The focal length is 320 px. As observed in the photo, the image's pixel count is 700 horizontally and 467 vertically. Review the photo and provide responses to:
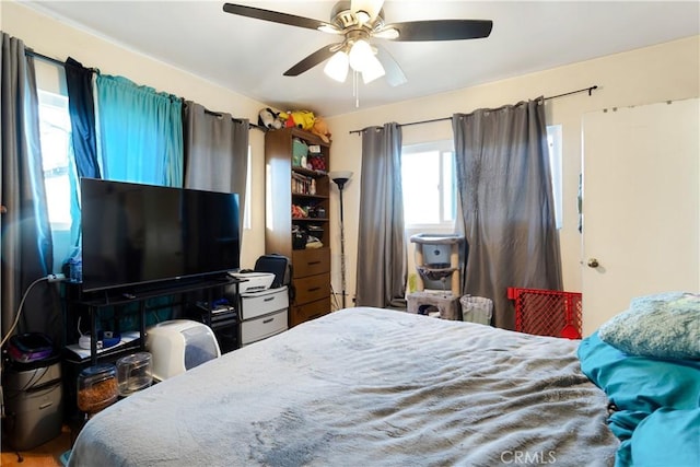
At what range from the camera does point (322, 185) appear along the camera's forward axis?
153 inches

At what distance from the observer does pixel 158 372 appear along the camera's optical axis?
2078mm

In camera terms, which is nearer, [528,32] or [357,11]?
[357,11]

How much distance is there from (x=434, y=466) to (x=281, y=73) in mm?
2935

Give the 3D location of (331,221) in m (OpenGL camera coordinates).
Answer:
(-0.22, 0.14, -3.90)

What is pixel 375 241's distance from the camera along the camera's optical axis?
3.48m

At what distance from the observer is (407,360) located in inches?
48.3

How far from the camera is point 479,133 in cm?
295

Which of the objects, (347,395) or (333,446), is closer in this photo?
(333,446)

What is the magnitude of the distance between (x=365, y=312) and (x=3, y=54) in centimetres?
244

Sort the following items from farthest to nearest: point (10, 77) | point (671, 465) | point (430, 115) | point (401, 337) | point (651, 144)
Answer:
1. point (430, 115)
2. point (651, 144)
3. point (10, 77)
4. point (401, 337)
5. point (671, 465)

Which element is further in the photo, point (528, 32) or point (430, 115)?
point (430, 115)

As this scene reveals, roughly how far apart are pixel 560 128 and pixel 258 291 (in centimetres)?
297

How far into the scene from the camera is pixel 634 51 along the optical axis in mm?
2467

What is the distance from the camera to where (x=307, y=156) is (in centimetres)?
363

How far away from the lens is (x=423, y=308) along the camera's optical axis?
10.1 feet

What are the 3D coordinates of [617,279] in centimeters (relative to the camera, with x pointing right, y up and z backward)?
(187, -32, -227)

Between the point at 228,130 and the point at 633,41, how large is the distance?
3270mm

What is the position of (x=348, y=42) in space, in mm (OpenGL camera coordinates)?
(-9, 1059, -1795)

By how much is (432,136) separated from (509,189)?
3.10 ft

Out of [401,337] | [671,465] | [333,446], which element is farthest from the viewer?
[401,337]

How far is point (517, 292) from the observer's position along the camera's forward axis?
274 cm

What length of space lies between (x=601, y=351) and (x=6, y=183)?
2.84 meters
